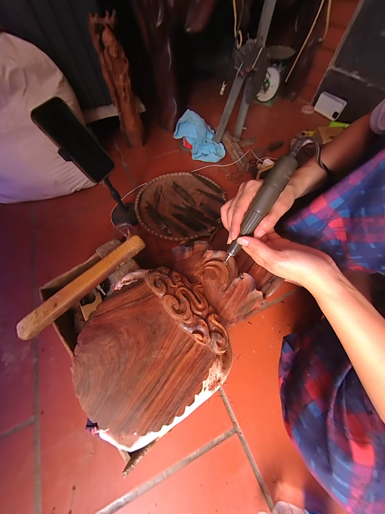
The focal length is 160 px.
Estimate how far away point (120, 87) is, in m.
0.651
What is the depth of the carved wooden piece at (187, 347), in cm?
24.2
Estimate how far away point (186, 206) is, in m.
0.613
